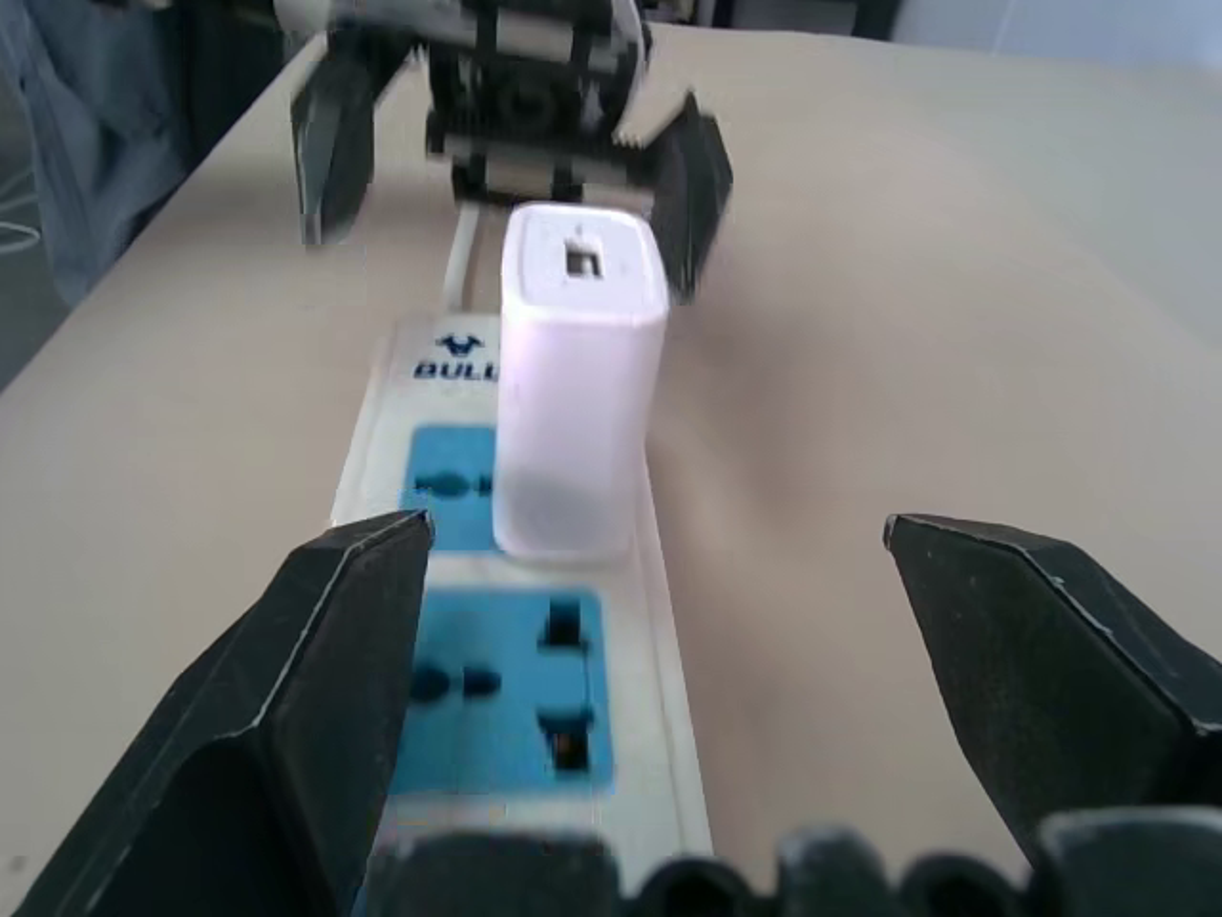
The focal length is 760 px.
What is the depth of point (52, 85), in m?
0.860
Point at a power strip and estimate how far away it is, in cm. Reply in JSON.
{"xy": [625, 788], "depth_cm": 10.1}
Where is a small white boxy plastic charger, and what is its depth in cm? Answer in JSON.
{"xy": [583, 277], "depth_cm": 11.1}
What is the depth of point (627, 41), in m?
0.185
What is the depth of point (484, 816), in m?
0.092
